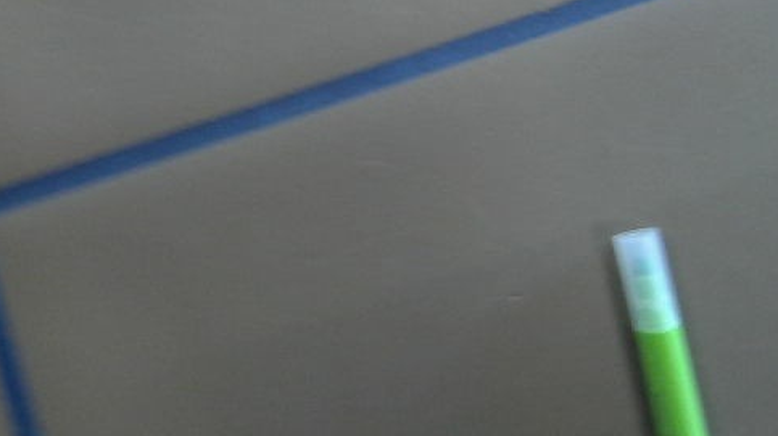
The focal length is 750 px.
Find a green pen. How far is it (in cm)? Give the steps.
Pixel: (674, 394)
Endpoints: (643, 372), (690, 362)
Size in pixels = sqrt((690 - 643)**2 + (372 - 362)**2) = 48 px
Physical size ~ 1.9 cm
Depth = focal length * physical size / size in pixels = 750 * 1.9 / 48 = 29.7 cm
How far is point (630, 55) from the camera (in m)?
0.292
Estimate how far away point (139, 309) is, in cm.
29.5
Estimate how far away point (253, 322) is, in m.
0.294
